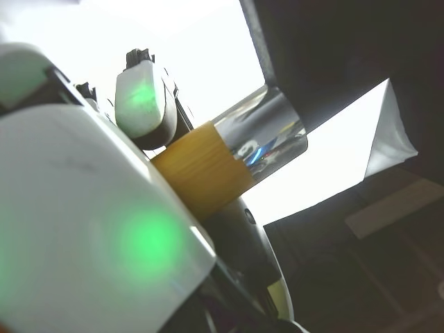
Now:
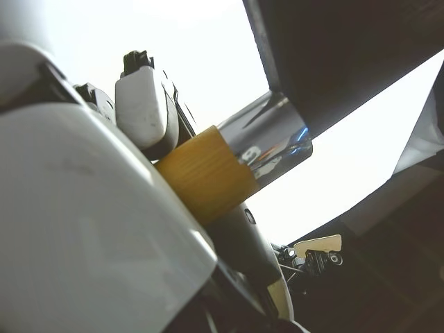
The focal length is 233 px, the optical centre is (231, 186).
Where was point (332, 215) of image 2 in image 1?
[300, 207]
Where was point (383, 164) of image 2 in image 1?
[348, 165]
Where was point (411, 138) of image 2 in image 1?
[376, 142]
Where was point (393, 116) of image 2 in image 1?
[345, 120]
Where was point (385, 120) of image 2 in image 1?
[336, 123]
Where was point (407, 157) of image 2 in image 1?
[376, 161]
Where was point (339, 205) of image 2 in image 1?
[305, 199]
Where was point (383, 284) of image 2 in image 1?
[378, 289]
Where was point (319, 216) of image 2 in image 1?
[284, 206]
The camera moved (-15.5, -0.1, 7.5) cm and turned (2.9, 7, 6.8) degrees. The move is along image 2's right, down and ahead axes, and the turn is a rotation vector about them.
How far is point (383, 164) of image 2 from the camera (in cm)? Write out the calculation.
Same point in image 1: (348, 165)
Lens distortion: too large to triangulate
Estimated depth ≈ 56.8 cm
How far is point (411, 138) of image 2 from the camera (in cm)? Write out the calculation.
Same point in image 1: (376, 142)
Lens distortion: too large to triangulate
Estimated depth ≈ 53.4 cm
